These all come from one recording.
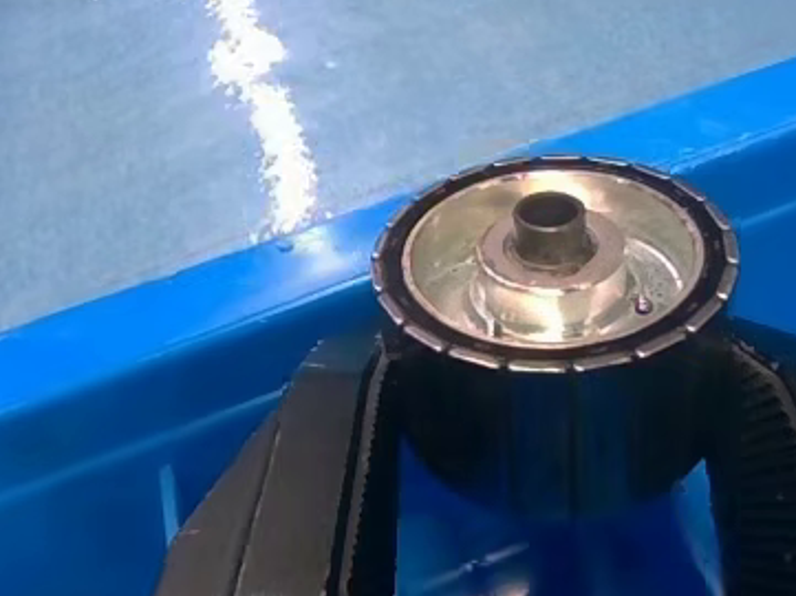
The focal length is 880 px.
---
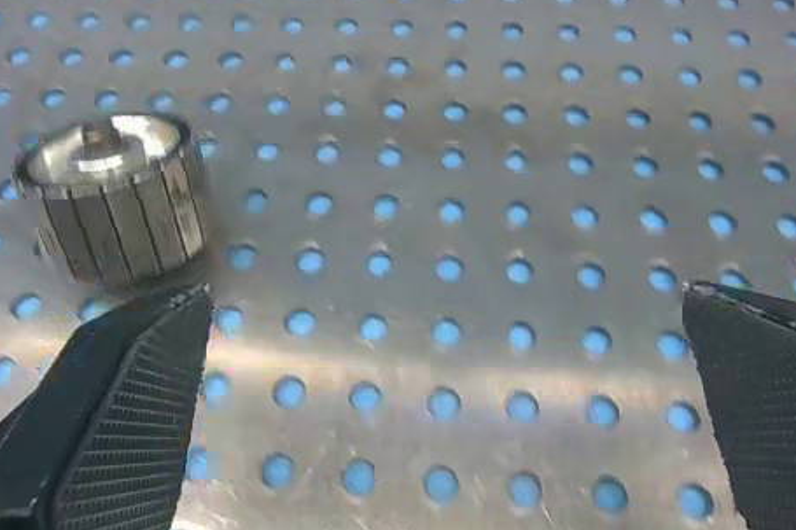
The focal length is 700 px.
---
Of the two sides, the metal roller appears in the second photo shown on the left.
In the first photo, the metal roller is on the right.
